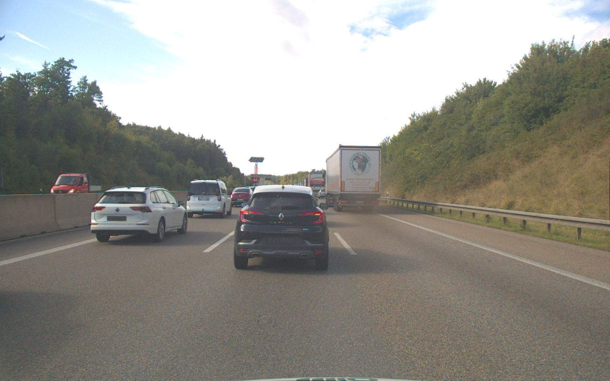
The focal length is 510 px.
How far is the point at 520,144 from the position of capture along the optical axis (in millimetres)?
39662

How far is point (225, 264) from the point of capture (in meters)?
10.2

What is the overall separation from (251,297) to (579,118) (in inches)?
1451

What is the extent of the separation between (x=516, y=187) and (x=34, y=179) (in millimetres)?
49581

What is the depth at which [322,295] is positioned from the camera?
7.34 metres

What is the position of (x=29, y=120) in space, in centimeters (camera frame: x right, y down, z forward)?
(-3804, -861, 6950)

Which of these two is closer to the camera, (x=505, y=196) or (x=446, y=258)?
(x=446, y=258)

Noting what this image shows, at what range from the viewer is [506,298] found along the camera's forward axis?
732 centimetres

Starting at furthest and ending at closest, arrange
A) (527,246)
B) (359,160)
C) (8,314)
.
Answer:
(359,160)
(527,246)
(8,314)

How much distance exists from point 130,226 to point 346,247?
5564 millimetres

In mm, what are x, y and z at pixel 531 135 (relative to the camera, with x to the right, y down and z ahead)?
(17651, -3947, 40828)

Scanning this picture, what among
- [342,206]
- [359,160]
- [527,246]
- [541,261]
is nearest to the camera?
[541,261]

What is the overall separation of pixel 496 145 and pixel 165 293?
45.3 metres

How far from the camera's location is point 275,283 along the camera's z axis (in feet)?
27.1

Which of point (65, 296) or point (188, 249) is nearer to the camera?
point (65, 296)

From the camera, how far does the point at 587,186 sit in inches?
978

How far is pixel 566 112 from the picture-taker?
42075 millimetres

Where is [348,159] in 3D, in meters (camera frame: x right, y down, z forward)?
(2.34, -1.65, 31.25)

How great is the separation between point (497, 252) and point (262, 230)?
663cm

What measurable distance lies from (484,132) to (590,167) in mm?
26382

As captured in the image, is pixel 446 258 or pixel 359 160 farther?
pixel 359 160

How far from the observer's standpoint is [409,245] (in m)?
14.1

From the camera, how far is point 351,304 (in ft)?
22.4
